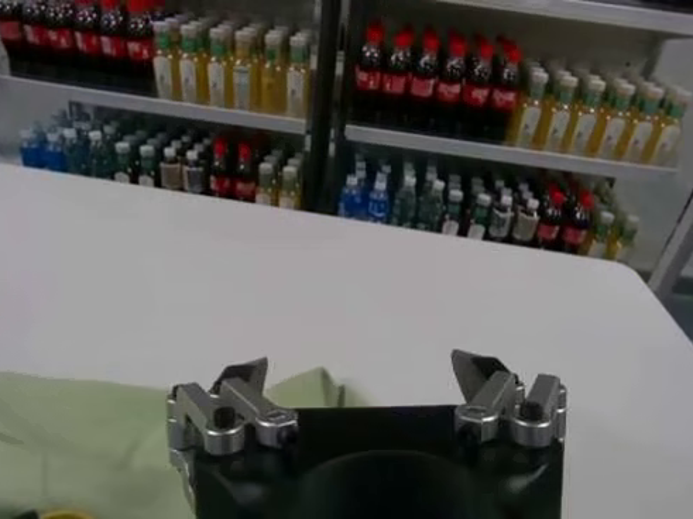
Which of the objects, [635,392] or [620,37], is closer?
[635,392]

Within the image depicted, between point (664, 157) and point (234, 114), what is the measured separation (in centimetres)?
115.0

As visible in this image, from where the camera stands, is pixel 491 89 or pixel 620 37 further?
pixel 620 37

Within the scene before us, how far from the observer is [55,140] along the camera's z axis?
137.5 cm

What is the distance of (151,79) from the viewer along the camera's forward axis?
1290 mm

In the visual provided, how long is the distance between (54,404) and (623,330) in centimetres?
51.0

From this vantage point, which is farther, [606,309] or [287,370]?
[606,309]

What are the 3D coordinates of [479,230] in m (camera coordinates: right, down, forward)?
(0.387, -0.084, 1.345)

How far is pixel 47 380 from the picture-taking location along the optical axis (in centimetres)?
34.2

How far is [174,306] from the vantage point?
42.5cm

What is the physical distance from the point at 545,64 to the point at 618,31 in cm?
30.7

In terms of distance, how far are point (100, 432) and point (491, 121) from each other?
1191mm

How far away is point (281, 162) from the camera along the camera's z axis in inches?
55.92

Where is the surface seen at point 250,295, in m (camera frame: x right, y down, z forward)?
(-0.093, 0.035, 0.451)

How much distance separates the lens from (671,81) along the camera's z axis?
4.532ft

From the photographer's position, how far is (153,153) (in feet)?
4.521

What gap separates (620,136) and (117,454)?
1.327 m

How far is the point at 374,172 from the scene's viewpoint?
1.458m

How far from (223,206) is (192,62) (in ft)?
2.756

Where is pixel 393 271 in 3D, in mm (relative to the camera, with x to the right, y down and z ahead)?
(52, 13, 511)

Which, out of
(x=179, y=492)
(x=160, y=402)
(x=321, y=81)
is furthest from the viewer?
(x=321, y=81)

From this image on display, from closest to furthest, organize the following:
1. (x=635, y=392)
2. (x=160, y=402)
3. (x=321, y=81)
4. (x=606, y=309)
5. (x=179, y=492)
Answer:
(x=179, y=492)
(x=160, y=402)
(x=635, y=392)
(x=606, y=309)
(x=321, y=81)

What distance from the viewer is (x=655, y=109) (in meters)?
1.166
